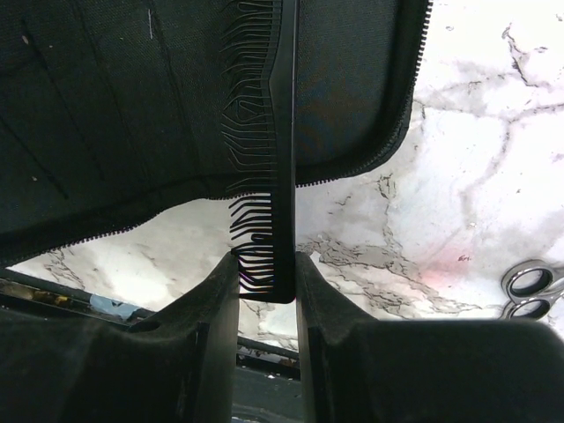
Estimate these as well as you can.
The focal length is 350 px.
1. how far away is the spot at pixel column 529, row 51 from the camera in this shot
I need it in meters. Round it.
about 0.13 m
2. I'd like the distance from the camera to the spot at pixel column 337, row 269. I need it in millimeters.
about 185 mm
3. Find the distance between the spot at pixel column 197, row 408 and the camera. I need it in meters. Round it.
about 0.07 m
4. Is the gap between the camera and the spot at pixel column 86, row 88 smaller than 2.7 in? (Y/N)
N
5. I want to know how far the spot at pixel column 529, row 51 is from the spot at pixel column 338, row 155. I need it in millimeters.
about 82 mm
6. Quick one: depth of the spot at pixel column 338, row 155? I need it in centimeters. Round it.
about 14 cm
